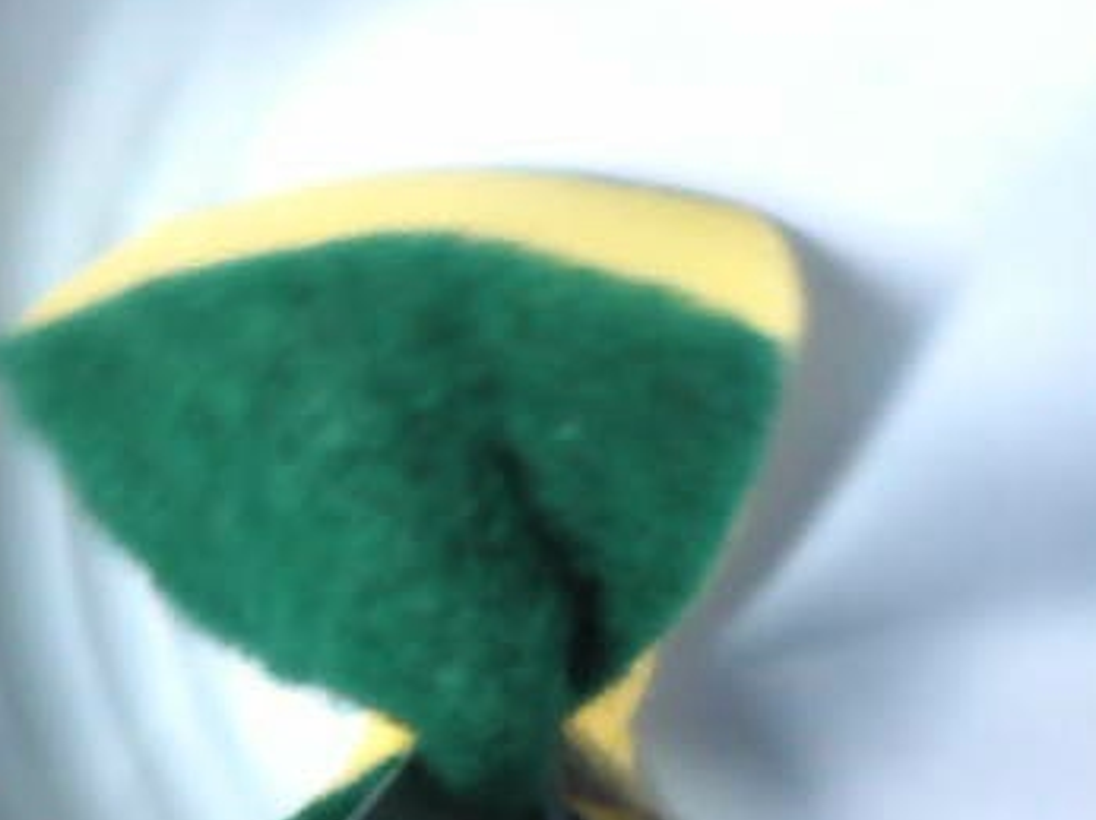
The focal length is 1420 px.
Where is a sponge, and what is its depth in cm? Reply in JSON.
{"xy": [426, 428], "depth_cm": 13.5}
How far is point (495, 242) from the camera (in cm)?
15.7
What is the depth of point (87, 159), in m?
0.185
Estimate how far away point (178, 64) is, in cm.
18.3
